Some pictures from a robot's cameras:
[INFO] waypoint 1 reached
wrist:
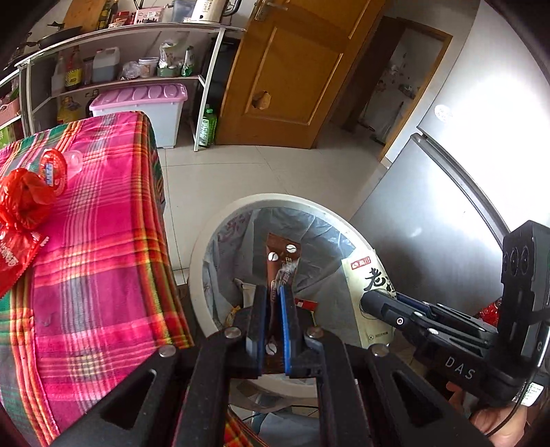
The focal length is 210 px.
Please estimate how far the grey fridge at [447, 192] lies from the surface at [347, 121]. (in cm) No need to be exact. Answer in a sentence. The estimated distance from the surface at [347, 121] to the grey fridge at [447, 192] is 252 cm.
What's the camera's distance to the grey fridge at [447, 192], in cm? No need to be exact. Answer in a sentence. From the lens, the grey fridge at [447, 192] is about 38 cm away.
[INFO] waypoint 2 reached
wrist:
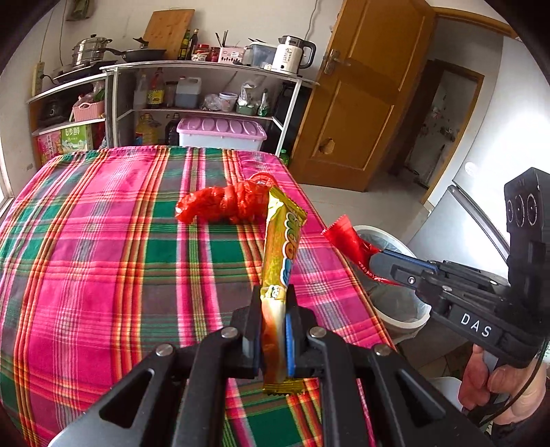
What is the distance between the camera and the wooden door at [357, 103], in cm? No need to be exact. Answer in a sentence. Seen from the camera, the wooden door at [357, 103] lies at a depth of 112 cm.
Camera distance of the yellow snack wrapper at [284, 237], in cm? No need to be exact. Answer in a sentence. From the lens, the yellow snack wrapper at [284, 237] is about 12 cm away.
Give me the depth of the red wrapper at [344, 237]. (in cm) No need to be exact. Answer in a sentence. In camera coordinates, the red wrapper at [344, 237] has a depth of 16 cm.
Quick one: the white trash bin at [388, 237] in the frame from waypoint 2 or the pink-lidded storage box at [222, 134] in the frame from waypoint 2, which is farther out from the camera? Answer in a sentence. Of the pink-lidded storage box at [222, 134] in the frame from waypoint 2 and the white trash bin at [388, 237] in the frame from waypoint 2, the one farther from the camera is the pink-lidded storage box.
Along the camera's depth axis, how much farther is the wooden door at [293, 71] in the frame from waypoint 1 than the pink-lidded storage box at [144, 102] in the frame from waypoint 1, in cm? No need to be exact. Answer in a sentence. The camera's distance to the wooden door at [293, 71] in the frame from waypoint 1 is greater than its distance to the pink-lidded storage box at [144, 102] in the frame from waypoint 1 by 23 cm.
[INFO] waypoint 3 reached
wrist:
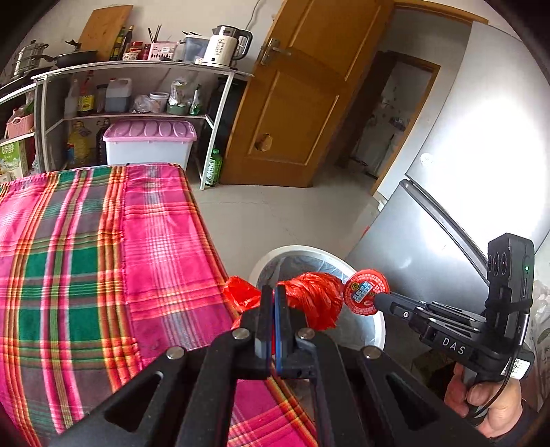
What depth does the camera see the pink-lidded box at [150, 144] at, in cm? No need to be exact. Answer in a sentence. The pink-lidded box at [150, 144] is at a depth of 88 cm.
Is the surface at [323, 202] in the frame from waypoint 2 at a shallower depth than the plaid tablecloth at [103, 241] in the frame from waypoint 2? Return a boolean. false
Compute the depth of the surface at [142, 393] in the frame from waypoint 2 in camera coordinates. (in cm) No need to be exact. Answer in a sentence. The camera sees the surface at [142, 393] in the frame from waypoint 2 at a depth of 5 cm.
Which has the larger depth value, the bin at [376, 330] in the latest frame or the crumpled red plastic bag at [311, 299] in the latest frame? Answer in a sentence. Of the bin at [376, 330] in the latest frame and the crumpled red plastic bag at [311, 299] in the latest frame, the more remote from the camera is the bin.
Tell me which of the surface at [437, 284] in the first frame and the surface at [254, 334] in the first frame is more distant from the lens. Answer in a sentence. Depth comparison of the surface at [437, 284] in the first frame and the surface at [254, 334] in the first frame: the farther is the surface at [437, 284] in the first frame.
